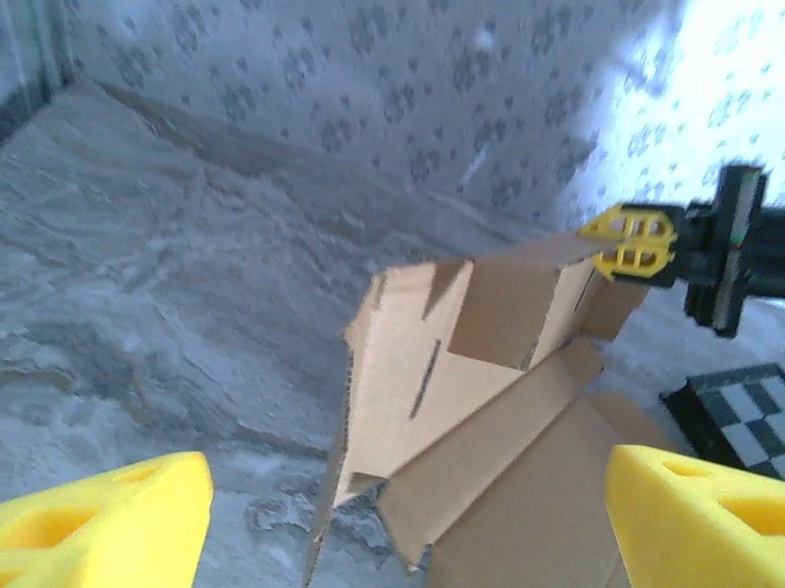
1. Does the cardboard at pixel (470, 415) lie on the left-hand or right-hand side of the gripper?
right
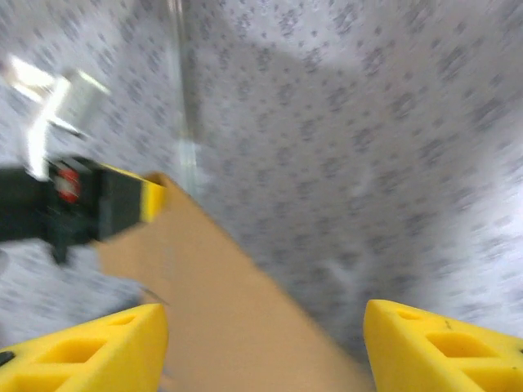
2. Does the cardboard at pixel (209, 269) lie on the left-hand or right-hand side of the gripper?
left
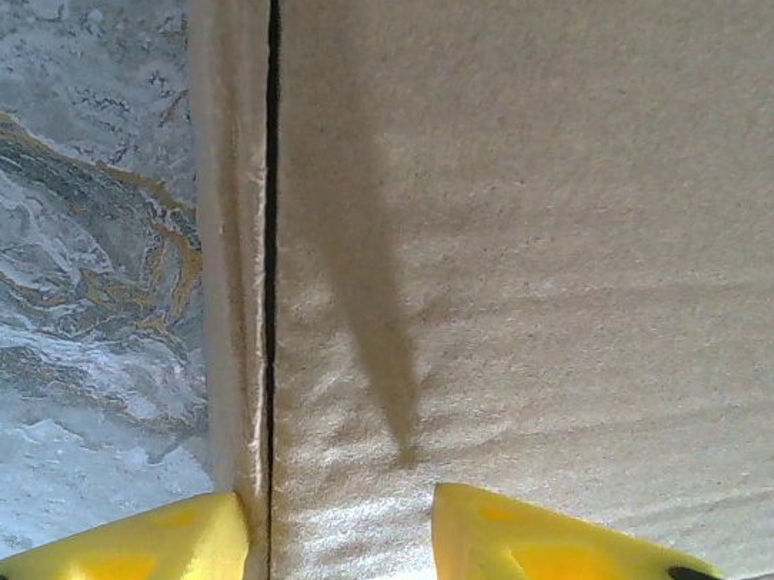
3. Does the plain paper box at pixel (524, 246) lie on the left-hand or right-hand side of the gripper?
right
